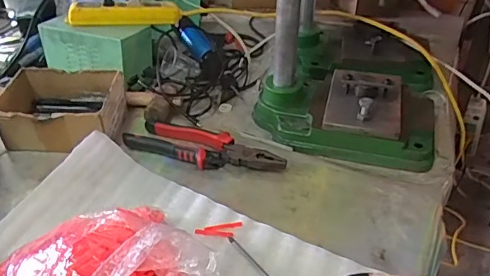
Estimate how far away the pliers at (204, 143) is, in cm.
65.3
